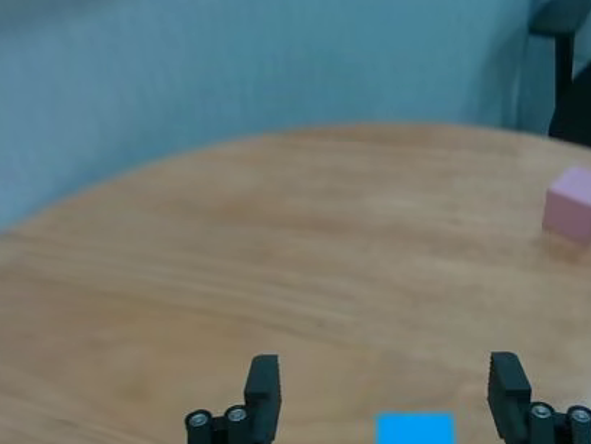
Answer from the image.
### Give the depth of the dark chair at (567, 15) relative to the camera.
101.9 cm

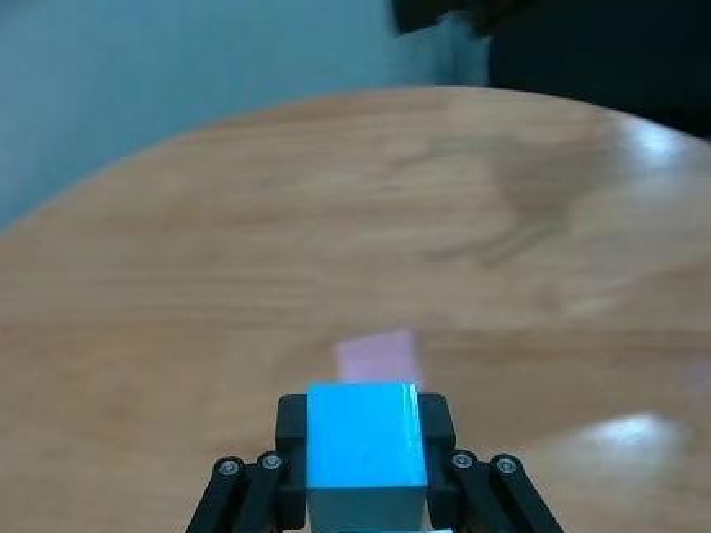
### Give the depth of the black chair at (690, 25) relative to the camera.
106.3 cm

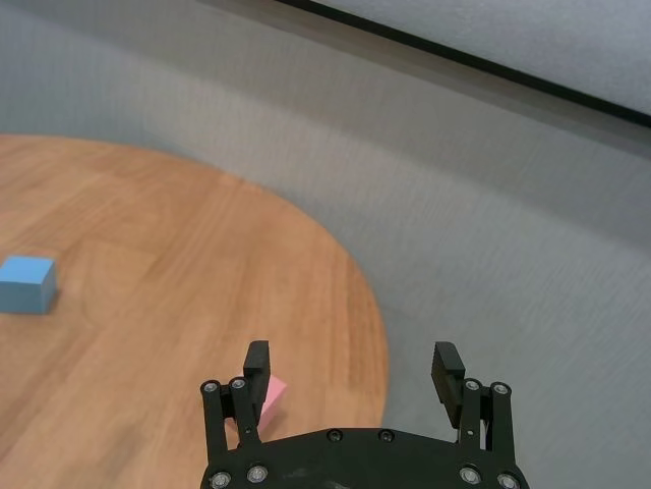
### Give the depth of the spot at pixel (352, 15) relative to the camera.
43.7 cm

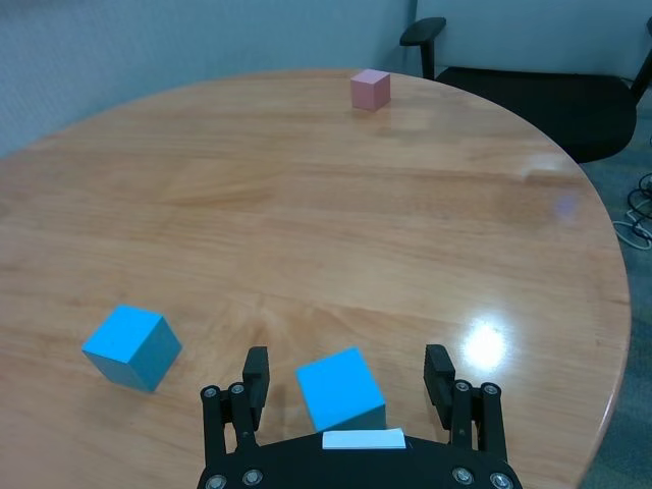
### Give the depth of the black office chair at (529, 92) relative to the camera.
111.2 cm

